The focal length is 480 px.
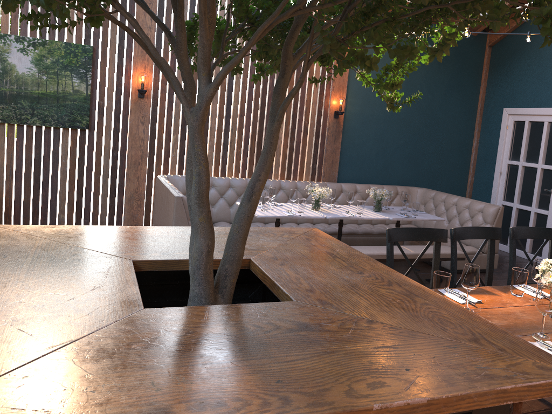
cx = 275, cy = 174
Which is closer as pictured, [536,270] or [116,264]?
[116,264]

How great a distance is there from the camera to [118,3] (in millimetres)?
1532

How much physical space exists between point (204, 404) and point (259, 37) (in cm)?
104

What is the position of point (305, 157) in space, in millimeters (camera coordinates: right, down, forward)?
(423, -247, 6862)

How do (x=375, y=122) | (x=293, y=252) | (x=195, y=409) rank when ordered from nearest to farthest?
(x=195, y=409)
(x=293, y=252)
(x=375, y=122)

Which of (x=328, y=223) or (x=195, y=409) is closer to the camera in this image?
(x=195, y=409)

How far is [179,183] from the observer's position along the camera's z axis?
605cm

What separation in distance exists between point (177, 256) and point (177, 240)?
0.89 ft

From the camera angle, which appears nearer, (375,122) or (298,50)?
(298,50)

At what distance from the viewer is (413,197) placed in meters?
7.33

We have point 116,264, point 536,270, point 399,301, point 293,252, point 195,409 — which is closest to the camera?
point 195,409

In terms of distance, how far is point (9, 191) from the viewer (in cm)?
558

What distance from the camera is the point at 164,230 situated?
2524 millimetres

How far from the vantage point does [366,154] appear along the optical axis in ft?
23.8

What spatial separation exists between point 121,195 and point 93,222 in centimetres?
47

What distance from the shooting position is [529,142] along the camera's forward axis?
23.3ft

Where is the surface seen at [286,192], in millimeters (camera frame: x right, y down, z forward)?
(145, 239, 6568)

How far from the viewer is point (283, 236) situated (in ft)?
8.71

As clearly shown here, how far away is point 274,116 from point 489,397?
1145 mm

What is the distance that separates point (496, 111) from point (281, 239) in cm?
629

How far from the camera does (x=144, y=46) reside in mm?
1800

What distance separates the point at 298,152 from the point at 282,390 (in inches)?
227

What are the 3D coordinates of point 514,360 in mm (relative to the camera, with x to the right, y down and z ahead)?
(685, 534, 1370)
